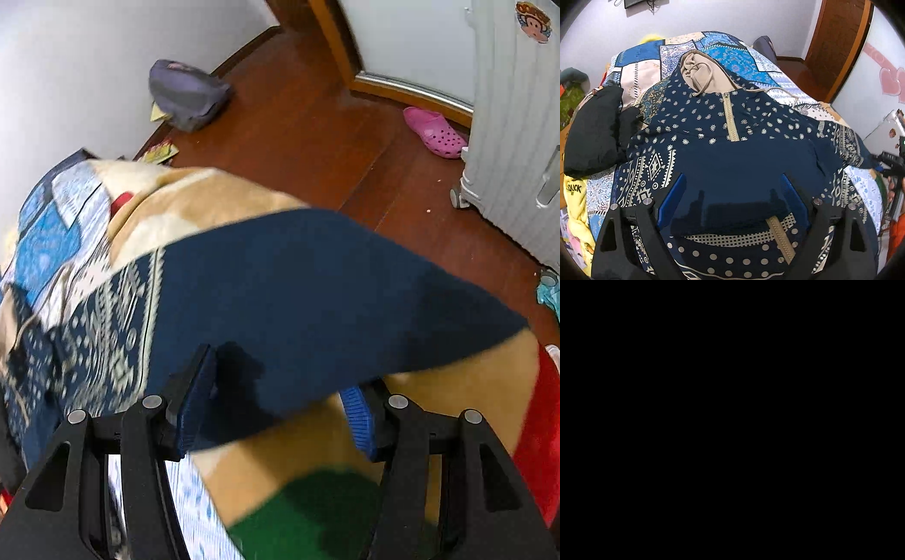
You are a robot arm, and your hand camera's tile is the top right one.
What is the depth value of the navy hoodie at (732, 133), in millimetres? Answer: 230
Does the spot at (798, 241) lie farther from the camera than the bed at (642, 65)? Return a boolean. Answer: false
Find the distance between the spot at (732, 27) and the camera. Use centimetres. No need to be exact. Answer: 102
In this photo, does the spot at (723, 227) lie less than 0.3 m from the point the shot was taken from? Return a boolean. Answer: true
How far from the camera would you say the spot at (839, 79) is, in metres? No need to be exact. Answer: 0.76
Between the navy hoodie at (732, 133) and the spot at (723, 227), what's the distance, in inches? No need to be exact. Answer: 6
